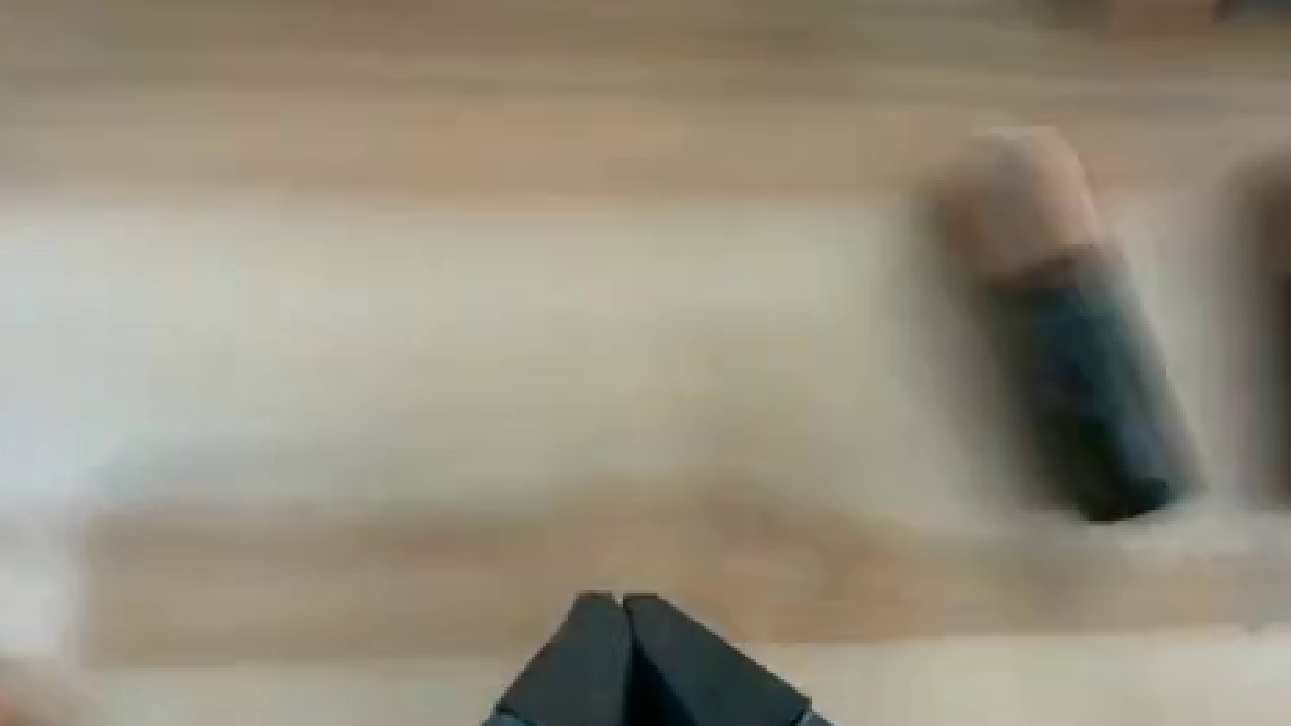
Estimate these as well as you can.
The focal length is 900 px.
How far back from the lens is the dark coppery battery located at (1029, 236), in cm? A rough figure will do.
12 centimeters
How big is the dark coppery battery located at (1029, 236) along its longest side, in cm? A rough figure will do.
6 centimeters
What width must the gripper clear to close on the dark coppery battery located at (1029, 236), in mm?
19 millimeters
